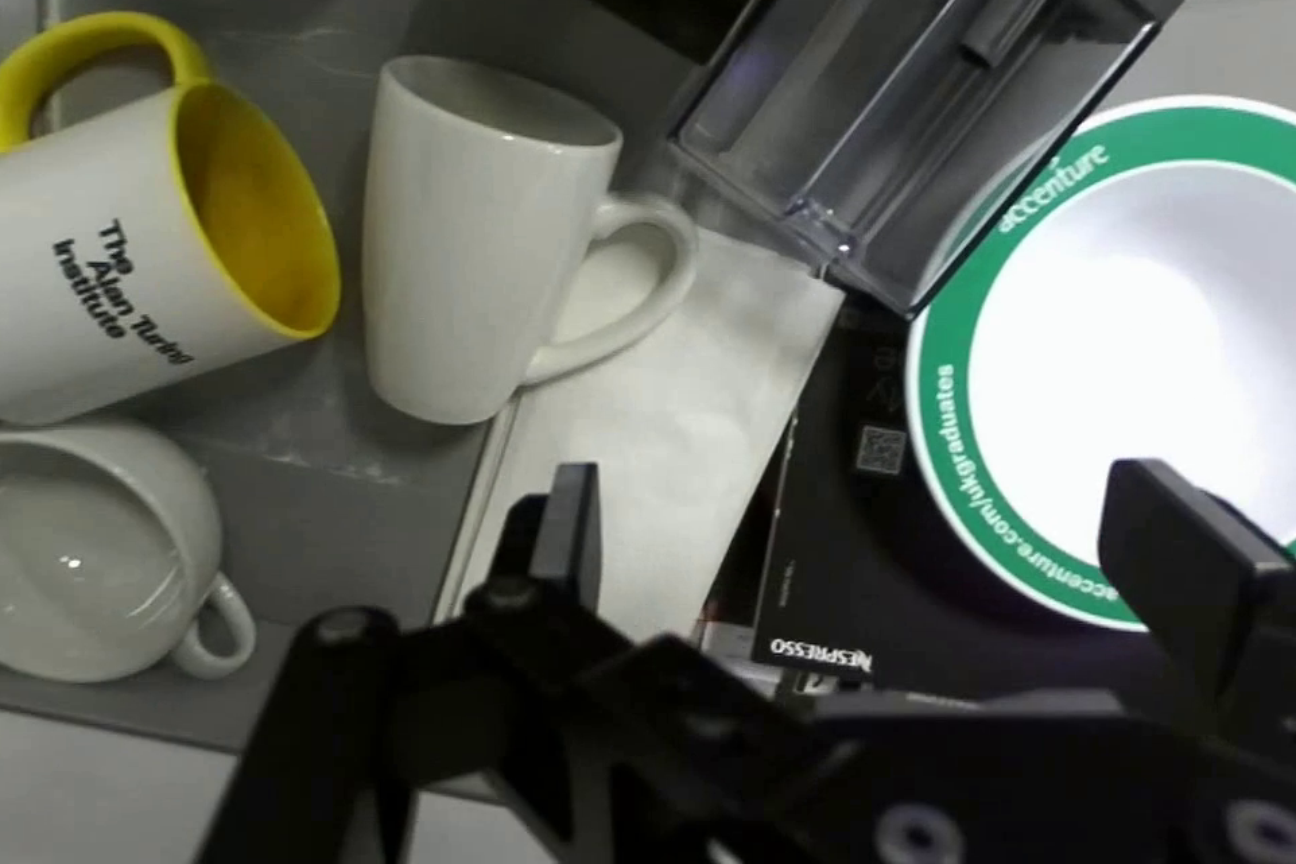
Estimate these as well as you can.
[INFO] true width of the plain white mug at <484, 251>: 10.0 centimetres.
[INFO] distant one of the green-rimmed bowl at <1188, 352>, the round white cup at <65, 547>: The round white cup.
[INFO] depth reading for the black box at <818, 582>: 33.4 centimetres.
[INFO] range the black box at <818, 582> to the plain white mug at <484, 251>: 17.0 centimetres.
